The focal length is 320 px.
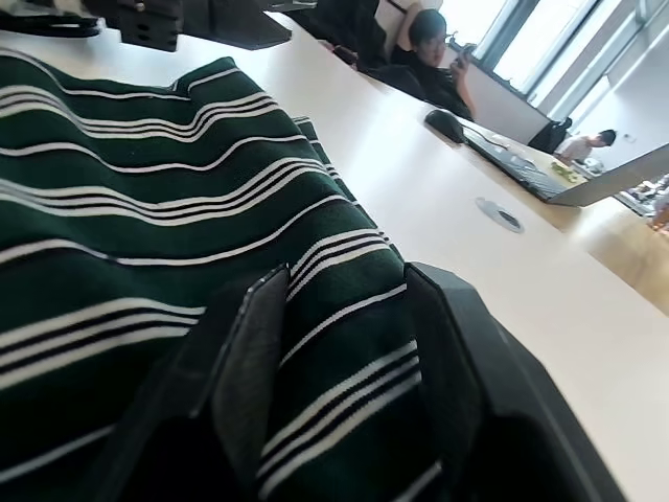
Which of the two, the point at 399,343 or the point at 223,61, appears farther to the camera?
the point at 223,61

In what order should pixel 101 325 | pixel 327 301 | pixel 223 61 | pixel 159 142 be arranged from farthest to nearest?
pixel 223 61 > pixel 159 142 > pixel 327 301 > pixel 101 325

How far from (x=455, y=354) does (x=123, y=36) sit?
0.829ft

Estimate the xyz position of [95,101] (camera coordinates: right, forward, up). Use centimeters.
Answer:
(-10.6, 13.7, 7.1)

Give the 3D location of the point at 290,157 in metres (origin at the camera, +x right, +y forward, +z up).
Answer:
(-0.021, 0.138, 0.047)

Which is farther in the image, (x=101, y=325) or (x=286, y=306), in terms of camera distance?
(x=286, y=306)

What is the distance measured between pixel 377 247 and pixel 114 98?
0.141m

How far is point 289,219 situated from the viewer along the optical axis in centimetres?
11.9

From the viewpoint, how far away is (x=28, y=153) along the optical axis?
9.5 centimetres

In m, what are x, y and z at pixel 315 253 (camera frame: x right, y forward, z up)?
(-0.008, 0.106, 0.004)

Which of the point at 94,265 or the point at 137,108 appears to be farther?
the point at 137,108

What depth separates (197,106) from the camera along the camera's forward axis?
0.161m

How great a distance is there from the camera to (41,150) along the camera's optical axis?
9.7 centimetres

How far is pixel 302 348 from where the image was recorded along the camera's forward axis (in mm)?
89

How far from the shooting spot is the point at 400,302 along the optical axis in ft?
0.326

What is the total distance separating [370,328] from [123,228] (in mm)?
83

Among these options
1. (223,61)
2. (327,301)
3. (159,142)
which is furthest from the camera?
(223,61)

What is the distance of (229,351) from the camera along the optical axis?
61 mm

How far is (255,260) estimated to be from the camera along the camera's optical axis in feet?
0.370

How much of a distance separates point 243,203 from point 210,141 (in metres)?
0.043

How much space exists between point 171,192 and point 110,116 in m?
0.052

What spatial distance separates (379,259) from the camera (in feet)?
0.353

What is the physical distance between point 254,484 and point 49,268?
67mm
